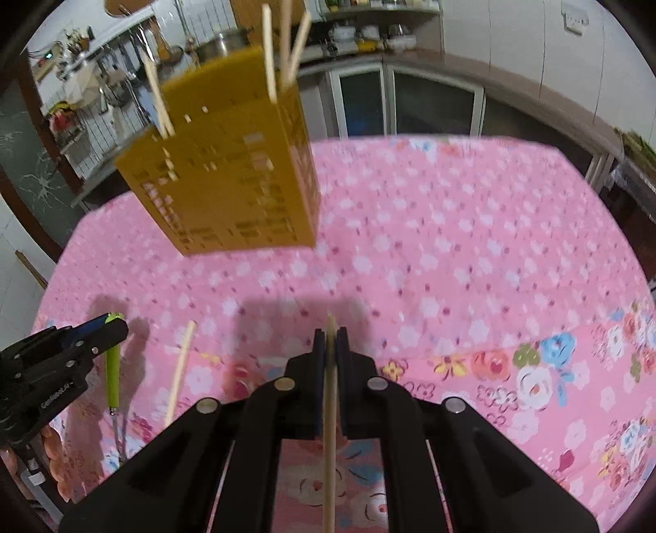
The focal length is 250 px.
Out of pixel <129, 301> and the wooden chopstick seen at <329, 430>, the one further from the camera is pixel <129, 301>.
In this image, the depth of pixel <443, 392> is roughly 13 centimeters.
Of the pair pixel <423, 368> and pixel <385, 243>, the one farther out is pixel <385, 243>.
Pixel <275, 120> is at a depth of 13 centimeters.
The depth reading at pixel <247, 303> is 20 centimeters.
